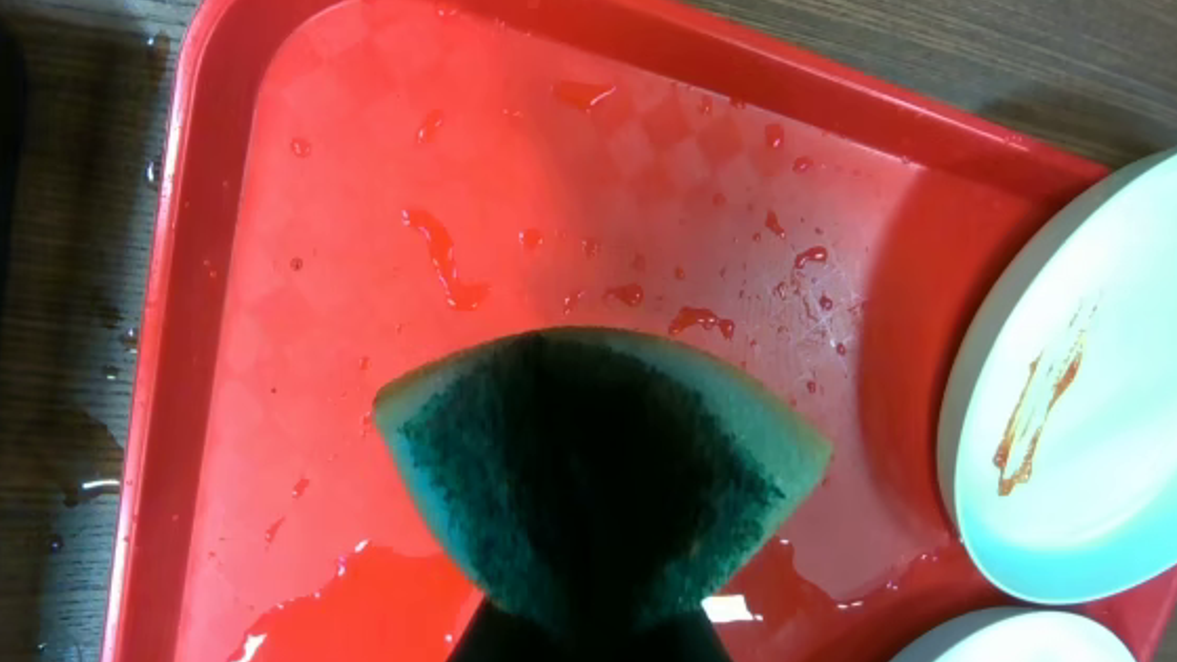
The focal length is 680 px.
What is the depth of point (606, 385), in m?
0.068
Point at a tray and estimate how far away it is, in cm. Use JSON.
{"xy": [494, 152], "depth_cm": 17.4}
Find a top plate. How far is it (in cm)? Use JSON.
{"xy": [1102, 415], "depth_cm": 26.2}
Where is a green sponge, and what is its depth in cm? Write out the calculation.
Pixel: (610, 465)
Opposite edges: (483, 346), (721, 583)
Size in pixels = √((721 − 483)² + (583 − 346)²) = 336 px
Real size ≈ 3.3 cm
Depth = focal length × real size / size in pixels = 680 × 3.3 / 336 = 6.7 cm
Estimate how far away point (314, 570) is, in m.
0.187
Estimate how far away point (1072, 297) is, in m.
0.235
